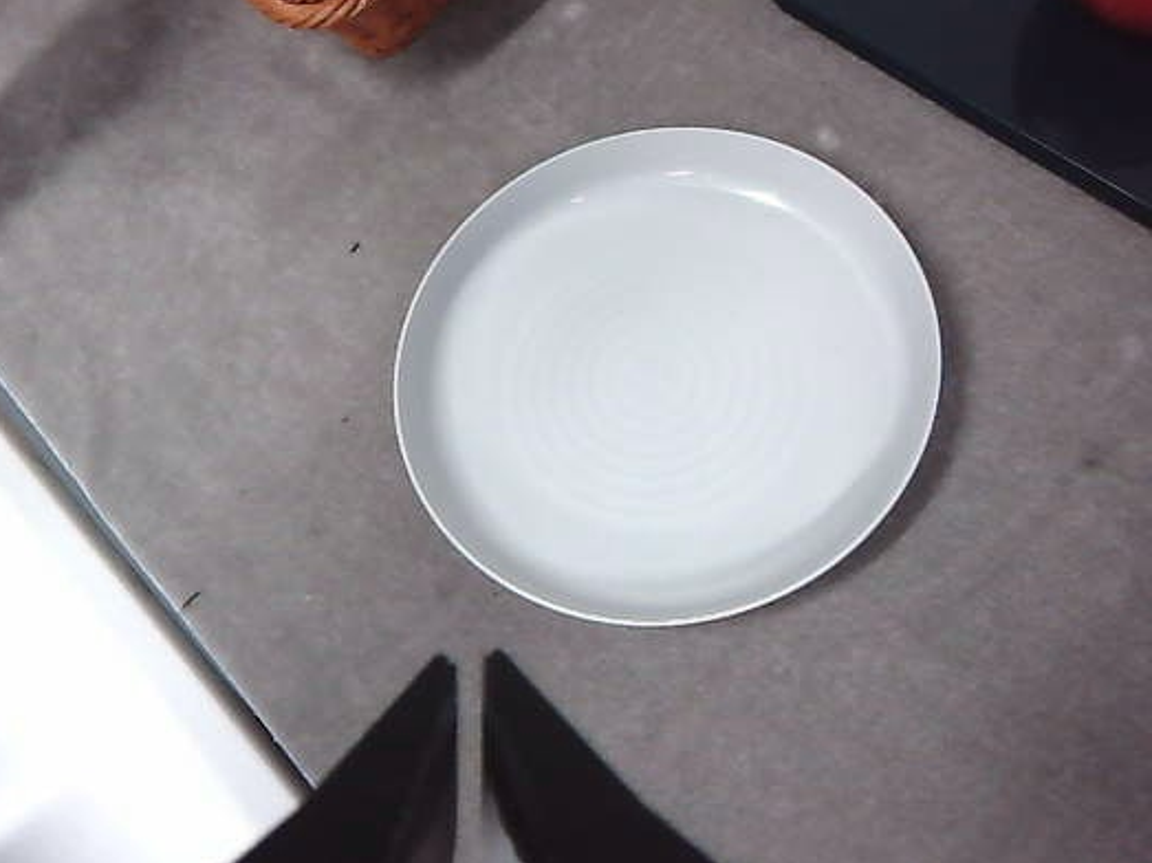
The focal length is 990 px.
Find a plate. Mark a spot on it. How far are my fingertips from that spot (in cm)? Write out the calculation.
Where the fingertips would meet: at (472, 686), depth ≈ 12.3 cm
Plate: at (670, 364), depth ≈ 35.5 cm
Forward = object depth - fingertip depth = 35.5 - 12.3 = 23.2 cm
Right of the fingertips ≈ 7.3 cm
Down from the fingertips ≈ -6.0 cm
Straight-line distance = √(forward² + right² + down²) = √(23.2² + 7.3² + (-6.0)²) = 25.1 cm
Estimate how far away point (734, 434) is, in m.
0.340
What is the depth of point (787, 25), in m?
0.388
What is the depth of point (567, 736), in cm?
9.8
